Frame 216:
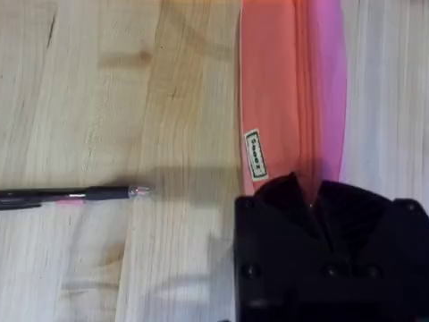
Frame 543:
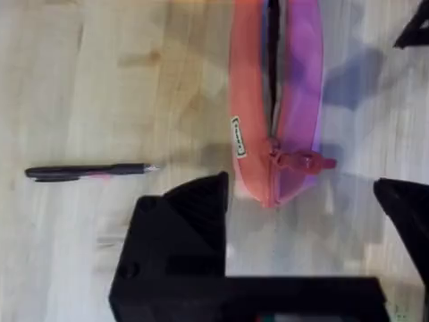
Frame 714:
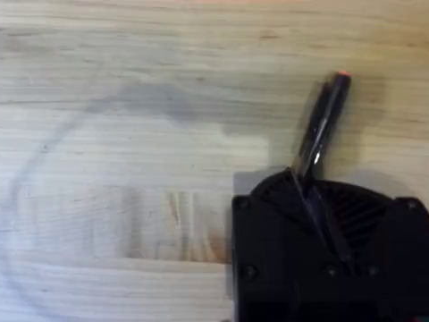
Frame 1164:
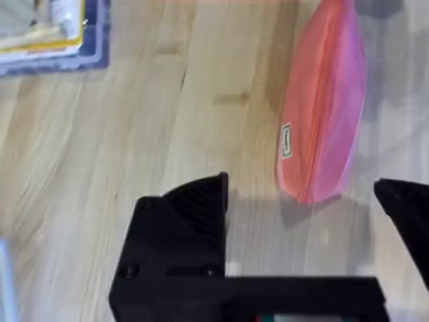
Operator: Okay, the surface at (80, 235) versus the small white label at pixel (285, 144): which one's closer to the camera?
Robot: the small white label at pixel (285, 144)
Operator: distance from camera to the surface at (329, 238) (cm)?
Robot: 36.4 centimeters
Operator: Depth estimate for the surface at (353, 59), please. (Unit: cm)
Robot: 31.8 centimeters
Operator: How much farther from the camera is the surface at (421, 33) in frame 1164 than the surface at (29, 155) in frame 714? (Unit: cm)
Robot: 18.7 centimeters
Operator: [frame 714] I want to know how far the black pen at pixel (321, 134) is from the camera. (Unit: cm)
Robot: 20.9 centimeters
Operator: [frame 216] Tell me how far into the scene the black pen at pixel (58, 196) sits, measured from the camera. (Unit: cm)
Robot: 27.0 centimeters
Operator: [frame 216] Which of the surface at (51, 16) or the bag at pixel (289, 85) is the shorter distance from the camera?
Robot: the bag at pixel (289, 85)
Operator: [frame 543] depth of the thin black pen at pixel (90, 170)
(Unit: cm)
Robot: 34.5 centimeters
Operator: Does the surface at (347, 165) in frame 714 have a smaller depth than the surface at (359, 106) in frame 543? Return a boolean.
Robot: true
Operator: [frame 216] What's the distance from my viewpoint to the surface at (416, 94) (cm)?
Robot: 29.0 centimeters
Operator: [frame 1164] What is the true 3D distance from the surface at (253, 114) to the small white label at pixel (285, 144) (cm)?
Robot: 8.1 centimeters
